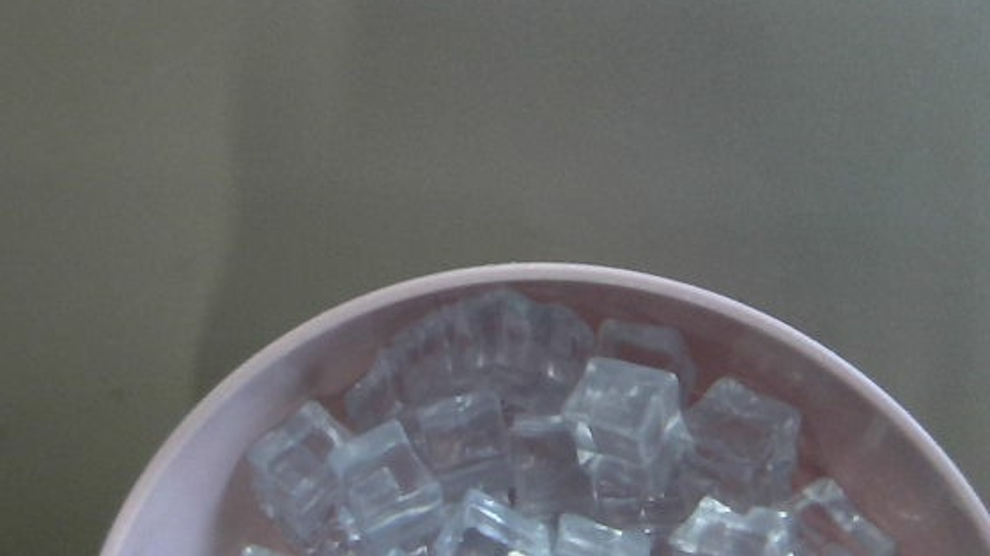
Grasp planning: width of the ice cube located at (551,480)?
1.7 centimeters.
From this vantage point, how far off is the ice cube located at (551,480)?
20.8 centimeters.
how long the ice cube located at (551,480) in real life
2.5 centimeters.
